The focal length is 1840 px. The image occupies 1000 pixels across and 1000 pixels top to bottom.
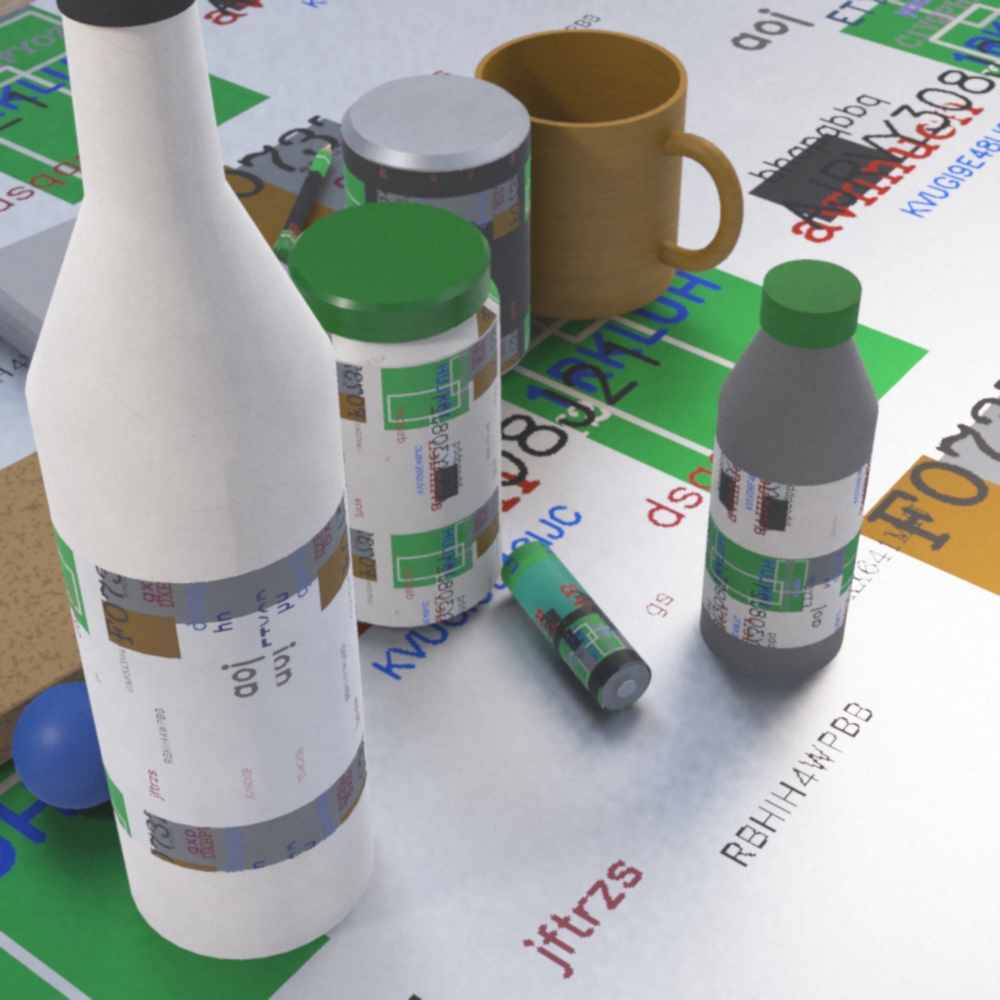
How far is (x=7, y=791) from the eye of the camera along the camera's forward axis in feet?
1.95

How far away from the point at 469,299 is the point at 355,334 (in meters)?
0.04

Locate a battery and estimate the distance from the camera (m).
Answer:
[576, 626], 0.624 m

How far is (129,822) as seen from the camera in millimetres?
523

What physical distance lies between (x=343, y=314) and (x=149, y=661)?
0.15 meters

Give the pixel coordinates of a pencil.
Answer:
(302, 204)

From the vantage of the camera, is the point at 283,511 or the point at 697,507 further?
the point at 697,507

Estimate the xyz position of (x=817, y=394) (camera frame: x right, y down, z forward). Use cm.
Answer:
(9.7, -3.2, 56.3)

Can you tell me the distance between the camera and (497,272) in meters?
0.73

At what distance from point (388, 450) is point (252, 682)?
0.455 ft

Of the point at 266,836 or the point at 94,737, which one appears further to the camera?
the point at 94,737

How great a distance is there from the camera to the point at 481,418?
0.60 m

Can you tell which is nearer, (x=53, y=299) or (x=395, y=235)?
(x=53, y=299)

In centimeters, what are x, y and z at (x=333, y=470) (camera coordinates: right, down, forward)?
(-4.2, -0.7, 46.2)

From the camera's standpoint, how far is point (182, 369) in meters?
0.42

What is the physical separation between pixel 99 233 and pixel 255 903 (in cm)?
21.1

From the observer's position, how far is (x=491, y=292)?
600mm

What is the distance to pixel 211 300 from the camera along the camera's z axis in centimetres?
41.8

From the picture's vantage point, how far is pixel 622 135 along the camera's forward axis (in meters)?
0.75
